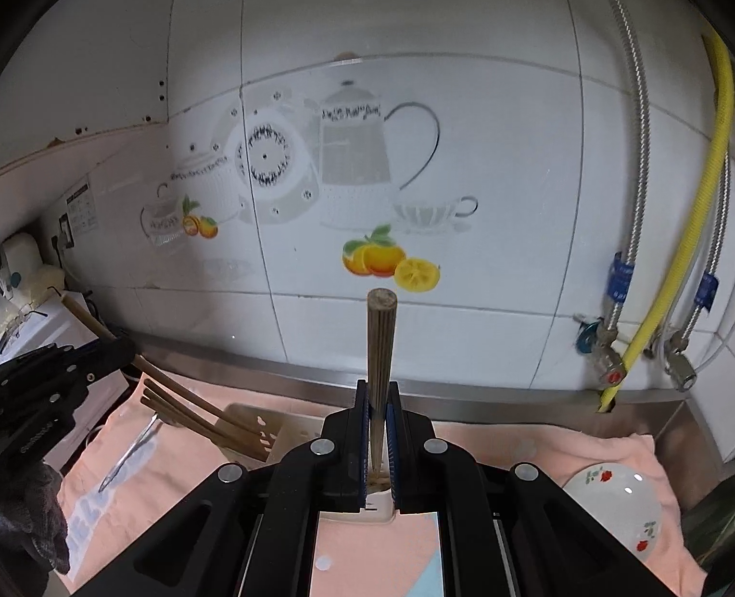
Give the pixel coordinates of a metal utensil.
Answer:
[128,454]

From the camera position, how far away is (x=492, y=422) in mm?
333

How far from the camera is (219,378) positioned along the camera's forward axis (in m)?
0.43

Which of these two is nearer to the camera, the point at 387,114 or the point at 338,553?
the point at 387,114

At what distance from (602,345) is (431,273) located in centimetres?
20.0

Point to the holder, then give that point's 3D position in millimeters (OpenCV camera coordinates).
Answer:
(259, 424), at (-128, 145, 309)

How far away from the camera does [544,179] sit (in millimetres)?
216

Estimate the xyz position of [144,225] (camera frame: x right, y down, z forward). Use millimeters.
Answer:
(-343, -118, 352)

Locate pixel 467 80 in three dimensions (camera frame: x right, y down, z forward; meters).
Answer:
(0.083, -0.189, 0.193)

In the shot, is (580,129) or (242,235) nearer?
(580,129)

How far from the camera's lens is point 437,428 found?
0.35 metres

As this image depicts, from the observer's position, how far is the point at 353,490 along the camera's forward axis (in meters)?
0.06

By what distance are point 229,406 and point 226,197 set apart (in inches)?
9.45

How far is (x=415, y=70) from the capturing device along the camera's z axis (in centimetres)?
19.9

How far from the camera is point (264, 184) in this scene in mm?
285

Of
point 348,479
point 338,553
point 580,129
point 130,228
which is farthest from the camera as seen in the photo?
point 130,228

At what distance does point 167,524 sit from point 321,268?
29.2 centimetres

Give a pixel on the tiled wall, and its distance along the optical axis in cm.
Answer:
(470, 180), 23.7 cm

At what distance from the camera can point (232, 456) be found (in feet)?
0.84

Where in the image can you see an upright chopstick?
[381, 344]

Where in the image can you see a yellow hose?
(675, 275)

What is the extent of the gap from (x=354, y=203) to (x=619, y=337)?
0.34m
